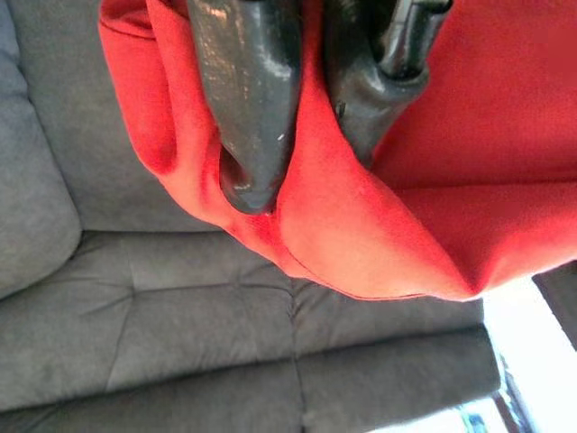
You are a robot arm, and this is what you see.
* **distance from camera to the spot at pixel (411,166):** 10 centimetres.
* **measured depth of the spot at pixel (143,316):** 77 centimetres.
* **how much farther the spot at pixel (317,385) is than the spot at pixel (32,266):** 24 centimetres.
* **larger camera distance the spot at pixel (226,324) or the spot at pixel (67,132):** The spot at pixel (226,324).
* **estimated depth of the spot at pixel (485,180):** 10 centimetres.
